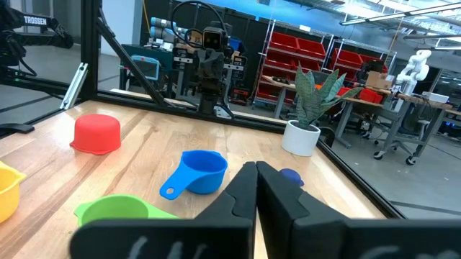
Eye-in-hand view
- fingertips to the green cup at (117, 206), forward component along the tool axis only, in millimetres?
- ~134 millimetres.
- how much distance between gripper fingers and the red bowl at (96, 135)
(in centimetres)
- ~40.4 centimetres.
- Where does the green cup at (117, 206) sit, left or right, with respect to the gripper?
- Left.
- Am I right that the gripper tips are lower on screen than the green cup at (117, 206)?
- No.
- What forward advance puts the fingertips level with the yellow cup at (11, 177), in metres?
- ~0.140 metres.
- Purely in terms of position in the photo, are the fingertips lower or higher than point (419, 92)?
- Lower.
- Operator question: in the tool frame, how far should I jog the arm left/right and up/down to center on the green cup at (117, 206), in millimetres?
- 148 millimetres to the left; 128 millimetres down.
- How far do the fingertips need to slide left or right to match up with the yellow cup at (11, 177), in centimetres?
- 27.1 centimetres to the left.
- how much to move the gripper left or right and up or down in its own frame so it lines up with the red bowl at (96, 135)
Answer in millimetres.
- 256 millimetres to the left; 101 millimetres down.
